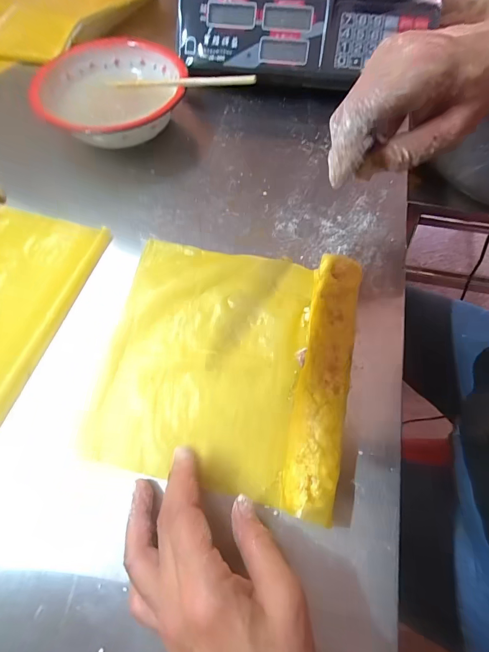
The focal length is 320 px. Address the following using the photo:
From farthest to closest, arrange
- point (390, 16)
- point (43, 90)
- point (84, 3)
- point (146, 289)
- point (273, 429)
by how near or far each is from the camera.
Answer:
point (84, 3) > point (390, 16) > point (43, 90) > point (146, 289) > point (273, 429)

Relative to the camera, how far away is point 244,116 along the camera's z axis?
16.56 inches

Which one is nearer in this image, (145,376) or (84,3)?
(145,376)

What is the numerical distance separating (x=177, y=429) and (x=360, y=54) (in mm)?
483

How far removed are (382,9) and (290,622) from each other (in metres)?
0.60

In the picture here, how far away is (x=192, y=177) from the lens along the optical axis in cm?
38.2

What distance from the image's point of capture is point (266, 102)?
42.8 cm

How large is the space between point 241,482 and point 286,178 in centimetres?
31.7

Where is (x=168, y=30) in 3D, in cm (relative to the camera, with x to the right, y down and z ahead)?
(-14.2, -55.3, 60.8)

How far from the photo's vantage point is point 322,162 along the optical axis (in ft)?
1.25

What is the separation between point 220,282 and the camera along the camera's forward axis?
0.31 m

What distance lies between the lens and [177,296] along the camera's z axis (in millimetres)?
305

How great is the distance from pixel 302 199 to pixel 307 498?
11.48 inches

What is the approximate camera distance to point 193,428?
0.26m

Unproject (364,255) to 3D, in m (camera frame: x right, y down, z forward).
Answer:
(0.122, -0.072, 0.330)

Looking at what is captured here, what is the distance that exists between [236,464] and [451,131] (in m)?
0.26

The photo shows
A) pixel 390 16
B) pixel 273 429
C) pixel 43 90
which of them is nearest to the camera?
pixel 273 429

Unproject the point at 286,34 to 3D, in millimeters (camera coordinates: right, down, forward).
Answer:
(52, -359, 401)

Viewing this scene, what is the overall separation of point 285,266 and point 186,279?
96 mm

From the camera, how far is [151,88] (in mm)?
378

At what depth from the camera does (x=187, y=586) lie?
0.16 meters

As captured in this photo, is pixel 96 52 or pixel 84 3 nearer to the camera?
pixel 96 52

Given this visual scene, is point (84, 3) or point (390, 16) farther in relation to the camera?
point (84, 3)
